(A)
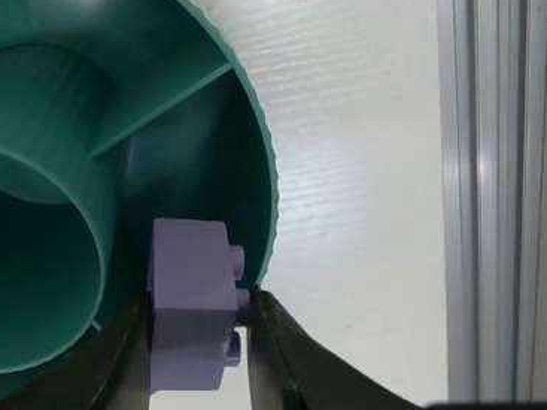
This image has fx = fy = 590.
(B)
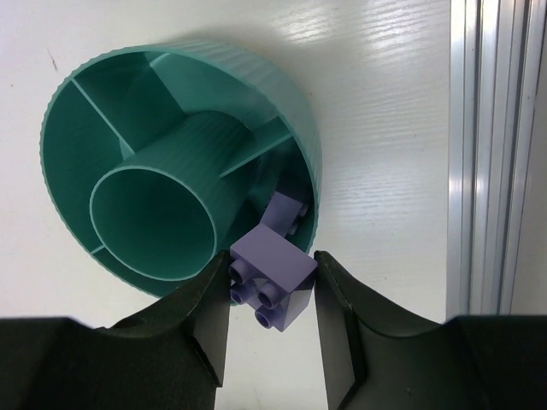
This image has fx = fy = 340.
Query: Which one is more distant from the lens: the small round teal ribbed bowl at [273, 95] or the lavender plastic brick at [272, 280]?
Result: The small round teal ribbed bowl.
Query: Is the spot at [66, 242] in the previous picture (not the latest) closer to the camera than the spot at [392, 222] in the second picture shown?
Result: Yep.
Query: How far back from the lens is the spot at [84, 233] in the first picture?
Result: Approx. 19.2 cm.
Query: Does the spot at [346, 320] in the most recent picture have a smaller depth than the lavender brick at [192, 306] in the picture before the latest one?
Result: Yep.
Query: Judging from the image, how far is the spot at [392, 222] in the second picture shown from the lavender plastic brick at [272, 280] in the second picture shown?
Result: Approx. 17.0 cm.
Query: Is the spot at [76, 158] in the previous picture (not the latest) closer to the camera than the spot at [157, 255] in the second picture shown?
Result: Yep.
